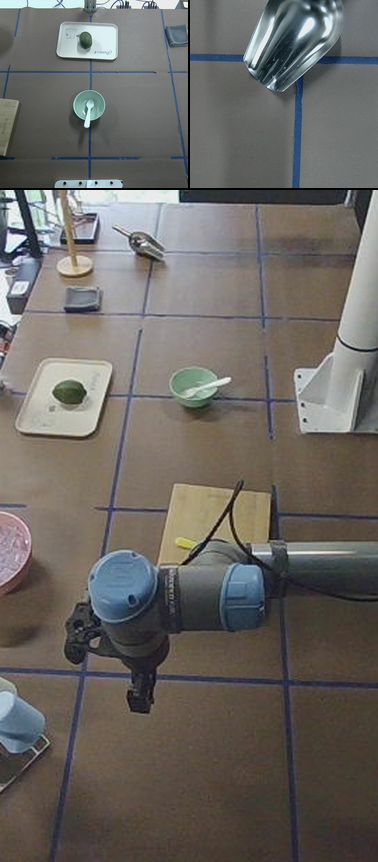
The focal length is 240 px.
Input: depth from camera for the spot at pixel <248, 179>
A rough figure will do.
Output: around 0.34 m
Input: For the log: distance between the spot at pixel <272, 107> and the metal scoop near <294, 31>? A rough figure will do.
Output: around 0.11 m
Input: I want to know how far the spot at pixel <220, 23> is from the spot at pixel <293, 74>. A rough figure will do.
Output: around 0.13 m
Input: What's the z-distance of the metal scoop near <294, 31> from the camera? A rough figure will do.
Output: around 0.31 m
Input: So how far is the spot at pixel <248, 179> from the spot at pixel <334, 27>? A rough figure will do.
Output: around 0.23 m
Input: From where this photo was taken, how far away is the spot at pixel <352, 28>? A rough figure will do.
Output: around 0.32 m
